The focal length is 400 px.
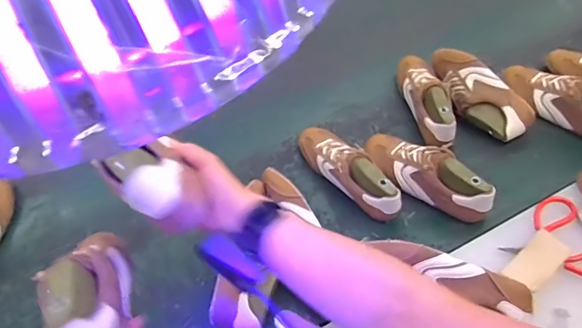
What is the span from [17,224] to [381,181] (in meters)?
0.720

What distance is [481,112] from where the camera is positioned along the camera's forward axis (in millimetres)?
860

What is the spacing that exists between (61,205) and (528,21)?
4.869 ft

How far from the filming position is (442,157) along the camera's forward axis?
0.729 meters

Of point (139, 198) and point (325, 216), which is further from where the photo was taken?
point (325, 216)

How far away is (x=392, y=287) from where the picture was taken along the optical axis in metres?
0.348

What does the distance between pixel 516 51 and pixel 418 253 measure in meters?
1.156

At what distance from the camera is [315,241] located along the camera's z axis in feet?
1.268

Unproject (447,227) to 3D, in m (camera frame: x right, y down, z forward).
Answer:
(0.292, 0.119, 0.748)

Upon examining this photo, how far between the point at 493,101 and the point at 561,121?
0.529 feet

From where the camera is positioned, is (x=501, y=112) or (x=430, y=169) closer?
(x=430, y=169)

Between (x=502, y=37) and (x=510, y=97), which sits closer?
(x=510, y=97)

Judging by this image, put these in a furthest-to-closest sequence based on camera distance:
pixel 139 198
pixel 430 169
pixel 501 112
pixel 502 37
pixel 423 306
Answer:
pixel 502 37 → pixel 501 112 → pixel 430 169 → pixel 139 198 → pixel 423 306

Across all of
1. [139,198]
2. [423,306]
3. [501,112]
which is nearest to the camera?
[423,306]

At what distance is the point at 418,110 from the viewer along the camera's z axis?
34.30 inches

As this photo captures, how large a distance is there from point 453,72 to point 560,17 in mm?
618

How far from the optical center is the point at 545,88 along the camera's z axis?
0.866 meters

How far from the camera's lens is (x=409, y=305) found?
33.9 centimetres

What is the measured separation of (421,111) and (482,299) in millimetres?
430

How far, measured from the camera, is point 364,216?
2.581ft

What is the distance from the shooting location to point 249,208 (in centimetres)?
43.4

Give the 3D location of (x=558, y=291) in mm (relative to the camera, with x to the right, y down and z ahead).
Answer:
(399, 191, 597)

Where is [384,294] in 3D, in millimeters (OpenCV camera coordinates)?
(81, 113, 347)
